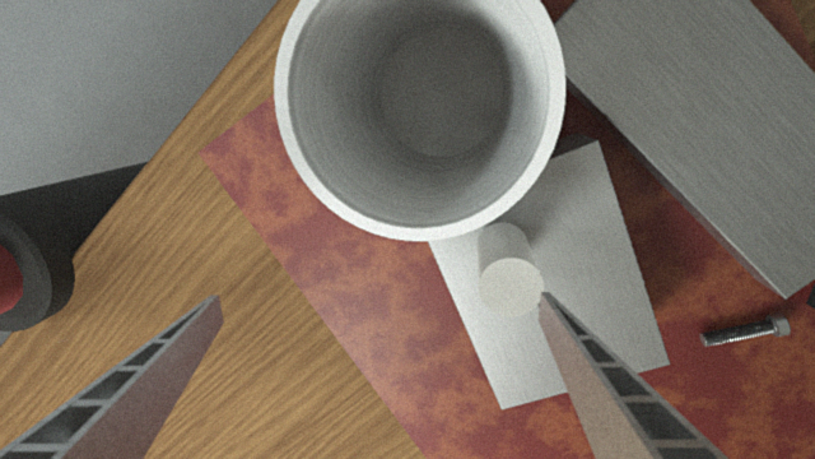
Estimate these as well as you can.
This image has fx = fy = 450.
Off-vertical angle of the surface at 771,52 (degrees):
90
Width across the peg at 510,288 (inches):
1.0
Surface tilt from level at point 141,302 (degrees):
0
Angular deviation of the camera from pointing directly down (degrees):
19
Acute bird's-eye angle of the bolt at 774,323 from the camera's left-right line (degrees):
19
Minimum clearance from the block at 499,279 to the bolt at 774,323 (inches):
1.2
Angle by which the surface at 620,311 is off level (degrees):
0
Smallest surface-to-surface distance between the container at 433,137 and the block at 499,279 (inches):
0.3
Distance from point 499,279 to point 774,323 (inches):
7.3
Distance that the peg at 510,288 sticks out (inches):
1.9
